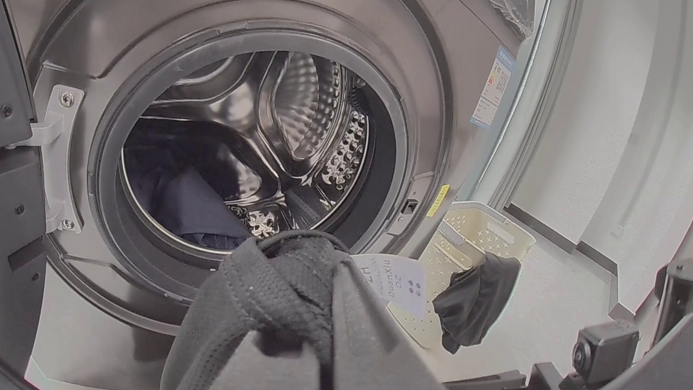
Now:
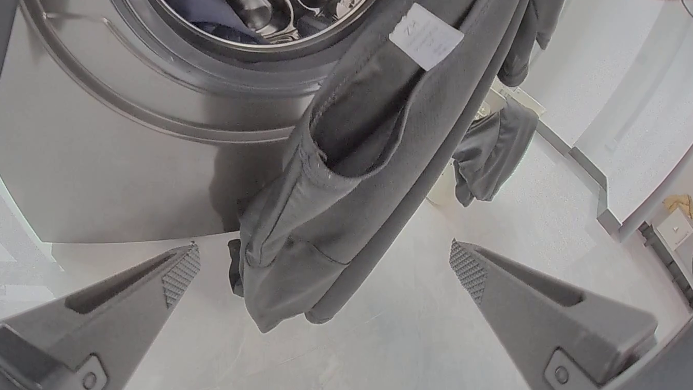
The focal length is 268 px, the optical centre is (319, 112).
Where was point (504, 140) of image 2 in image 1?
[485, 294]
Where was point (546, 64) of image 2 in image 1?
[540, 165]
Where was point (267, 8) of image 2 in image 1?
[256, 179]
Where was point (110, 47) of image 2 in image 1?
[115, 278]
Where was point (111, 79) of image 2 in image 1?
[116, 296]
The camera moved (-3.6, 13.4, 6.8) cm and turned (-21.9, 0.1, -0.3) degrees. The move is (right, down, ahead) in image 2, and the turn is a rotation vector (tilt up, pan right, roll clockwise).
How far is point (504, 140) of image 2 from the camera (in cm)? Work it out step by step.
Same point in image 1: (485, 294)
Lens distortion: too large to triangulate
Depth by eye ≈ 49.1 cm
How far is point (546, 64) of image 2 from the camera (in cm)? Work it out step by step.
Same point in image 1: (540, 165)
Lens distortion: too large to triangulate
Depth by eye ≈ 177.4 cm
